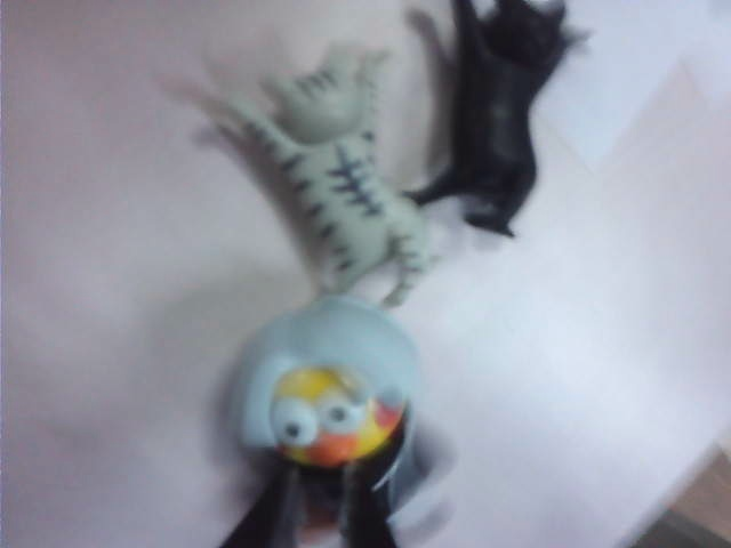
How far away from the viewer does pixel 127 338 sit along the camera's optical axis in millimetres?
115

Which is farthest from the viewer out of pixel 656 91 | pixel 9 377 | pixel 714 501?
pixel 714 501

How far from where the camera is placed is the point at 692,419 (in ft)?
0.539

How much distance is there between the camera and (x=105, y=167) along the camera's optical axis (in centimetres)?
10.9

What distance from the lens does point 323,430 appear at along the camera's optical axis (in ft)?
0.346

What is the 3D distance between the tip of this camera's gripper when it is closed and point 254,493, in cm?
4.2

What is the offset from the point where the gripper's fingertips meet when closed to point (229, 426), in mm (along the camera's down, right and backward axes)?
(-2, -26, -29)

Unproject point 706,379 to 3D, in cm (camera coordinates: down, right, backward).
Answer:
(3.3, 10.4, -16.4)

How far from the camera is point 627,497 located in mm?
161

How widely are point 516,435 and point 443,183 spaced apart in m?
0.074

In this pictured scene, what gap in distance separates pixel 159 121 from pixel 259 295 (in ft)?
0.142

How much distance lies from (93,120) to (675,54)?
0.486 ft

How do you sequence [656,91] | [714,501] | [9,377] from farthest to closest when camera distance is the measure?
[714,501], [656,91], [9,377]

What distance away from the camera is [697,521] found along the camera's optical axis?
0.565ft

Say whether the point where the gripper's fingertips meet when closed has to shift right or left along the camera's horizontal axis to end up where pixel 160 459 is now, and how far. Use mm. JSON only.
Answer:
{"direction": "left", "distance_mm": 40}

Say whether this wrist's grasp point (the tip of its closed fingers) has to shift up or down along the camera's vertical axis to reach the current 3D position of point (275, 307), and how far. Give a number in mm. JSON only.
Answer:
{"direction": "up", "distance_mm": 30}

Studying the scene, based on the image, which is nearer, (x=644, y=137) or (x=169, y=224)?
(x=169, y=224)

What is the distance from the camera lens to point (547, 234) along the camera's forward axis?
0.141 metres

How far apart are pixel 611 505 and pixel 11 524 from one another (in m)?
0.160

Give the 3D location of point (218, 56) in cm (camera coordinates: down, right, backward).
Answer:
(-4.7, -3.4, -11.2)

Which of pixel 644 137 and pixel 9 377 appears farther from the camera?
pixel 644 137

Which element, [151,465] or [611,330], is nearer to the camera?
[151,465]

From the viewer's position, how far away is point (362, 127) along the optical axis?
0.119 metres

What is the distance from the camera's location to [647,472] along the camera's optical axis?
0.532ft

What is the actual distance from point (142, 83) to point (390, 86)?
0.178ft

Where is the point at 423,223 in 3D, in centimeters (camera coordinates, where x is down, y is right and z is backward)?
(-1.3, 1.2, -12.7)
